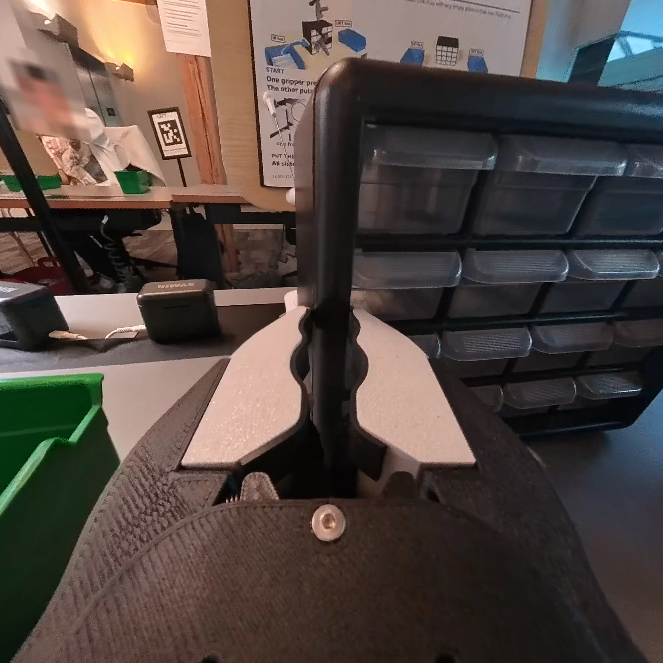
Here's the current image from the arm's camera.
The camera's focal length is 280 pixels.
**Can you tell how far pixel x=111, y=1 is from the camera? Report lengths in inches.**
172.6 in

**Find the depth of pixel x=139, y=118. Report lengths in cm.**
447.7 cm

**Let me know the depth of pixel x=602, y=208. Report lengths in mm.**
133 mm

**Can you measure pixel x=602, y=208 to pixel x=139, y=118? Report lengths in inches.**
250.9 in

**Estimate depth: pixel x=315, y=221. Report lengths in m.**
0.108 m

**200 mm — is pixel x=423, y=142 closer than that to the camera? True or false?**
True

